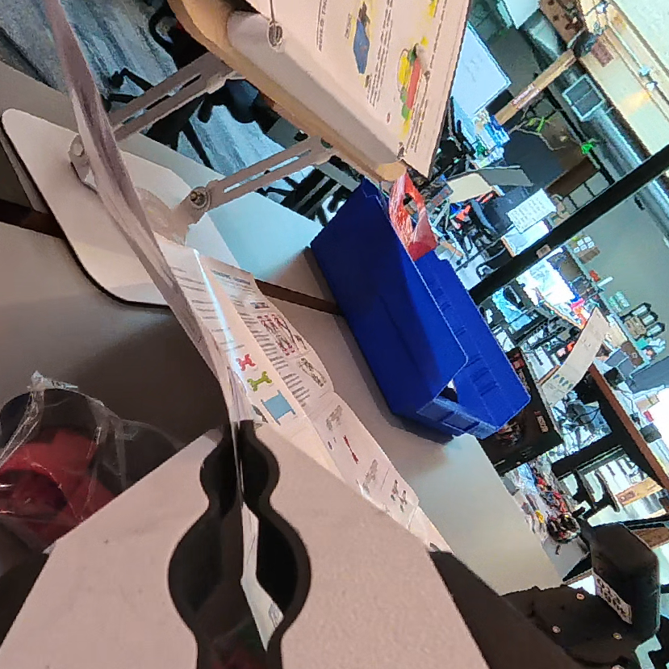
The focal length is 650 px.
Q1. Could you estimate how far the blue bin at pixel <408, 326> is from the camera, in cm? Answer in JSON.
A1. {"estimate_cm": 76.8}

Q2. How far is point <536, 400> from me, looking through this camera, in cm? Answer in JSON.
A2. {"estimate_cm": 213.8}

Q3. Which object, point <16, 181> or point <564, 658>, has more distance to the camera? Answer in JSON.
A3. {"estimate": "point <16, 181>"}

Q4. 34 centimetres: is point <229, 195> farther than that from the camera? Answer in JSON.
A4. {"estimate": true}

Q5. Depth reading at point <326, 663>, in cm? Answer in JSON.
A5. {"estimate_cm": 7.1}

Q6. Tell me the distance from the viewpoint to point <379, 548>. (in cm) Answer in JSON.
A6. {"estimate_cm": 9.2}

